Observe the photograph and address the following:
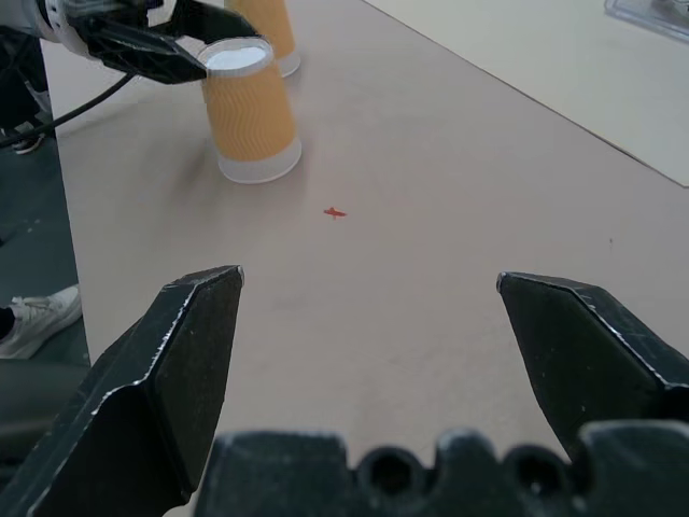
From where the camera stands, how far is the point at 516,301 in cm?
9.6

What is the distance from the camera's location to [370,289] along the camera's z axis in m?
0.268

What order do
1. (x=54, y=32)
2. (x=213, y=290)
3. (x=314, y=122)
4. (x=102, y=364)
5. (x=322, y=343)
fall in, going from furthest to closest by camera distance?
(x=314, y=122) > (x=54, y=32) > (x=322, y=343) > (x=213, y=290) > (x=102, y=364)

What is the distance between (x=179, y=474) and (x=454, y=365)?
0.617 feet

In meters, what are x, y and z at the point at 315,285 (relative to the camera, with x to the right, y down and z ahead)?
(-0.014, 0.019, 0.273)

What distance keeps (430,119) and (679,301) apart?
24.0 centimetres

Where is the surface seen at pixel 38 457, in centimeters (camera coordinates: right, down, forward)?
(-3.6, 2.4, 5.0)

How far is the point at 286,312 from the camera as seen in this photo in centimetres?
26.1

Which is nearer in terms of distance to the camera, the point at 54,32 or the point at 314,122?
the point at 54,32

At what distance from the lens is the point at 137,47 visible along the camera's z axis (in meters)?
0.277

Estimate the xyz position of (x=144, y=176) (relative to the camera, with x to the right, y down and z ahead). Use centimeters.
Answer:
(-16.6, -6.9, 36.4)

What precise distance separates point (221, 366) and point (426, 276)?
203 mm

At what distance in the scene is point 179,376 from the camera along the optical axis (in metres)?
0.064

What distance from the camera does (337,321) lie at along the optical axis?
25.4 cm

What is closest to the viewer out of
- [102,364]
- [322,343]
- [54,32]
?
[102,364]

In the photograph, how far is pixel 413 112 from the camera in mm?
399

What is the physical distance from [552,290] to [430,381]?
15.7 cm

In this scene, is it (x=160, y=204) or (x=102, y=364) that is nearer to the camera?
(x=102, y=364)

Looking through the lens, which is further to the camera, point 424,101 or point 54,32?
point 424,101

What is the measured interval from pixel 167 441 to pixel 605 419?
6.8 centimetres

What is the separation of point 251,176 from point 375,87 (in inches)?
7.17

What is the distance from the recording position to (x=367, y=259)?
28.4 cm

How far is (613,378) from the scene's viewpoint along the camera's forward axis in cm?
6.5
